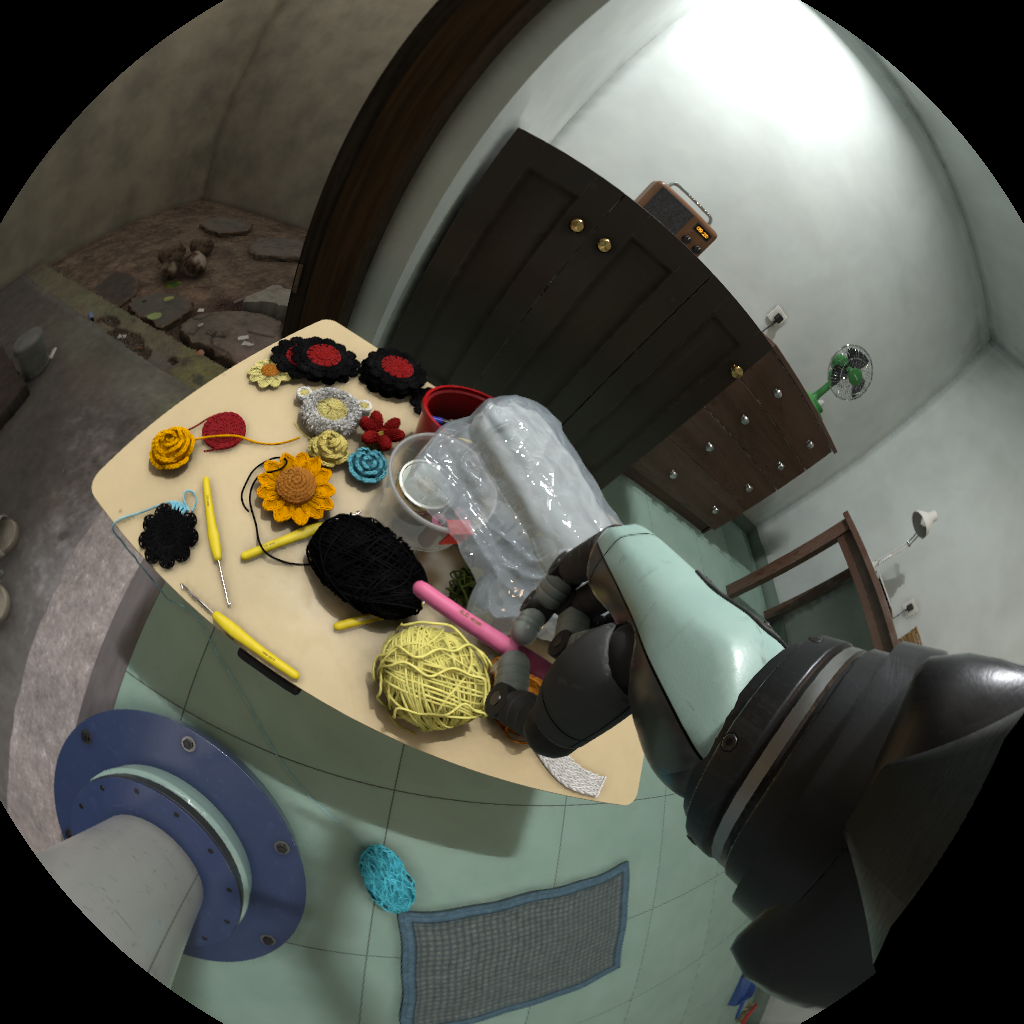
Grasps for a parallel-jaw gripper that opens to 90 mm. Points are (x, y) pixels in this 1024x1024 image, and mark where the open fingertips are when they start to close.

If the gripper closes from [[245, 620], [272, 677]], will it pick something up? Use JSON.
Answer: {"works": false, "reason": "slips"}

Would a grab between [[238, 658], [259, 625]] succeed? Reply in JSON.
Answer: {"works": true}

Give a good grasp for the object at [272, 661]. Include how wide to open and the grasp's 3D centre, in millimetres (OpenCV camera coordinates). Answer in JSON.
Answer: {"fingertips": [[225, 648], [246, 617]], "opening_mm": 35, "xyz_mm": [-239, 104, 228]}

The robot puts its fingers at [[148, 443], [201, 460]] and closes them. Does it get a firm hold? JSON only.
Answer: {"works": true}

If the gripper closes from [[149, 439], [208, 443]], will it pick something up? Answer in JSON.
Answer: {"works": true}

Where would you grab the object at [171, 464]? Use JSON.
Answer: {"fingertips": [[143, 464], [205, 438]]}

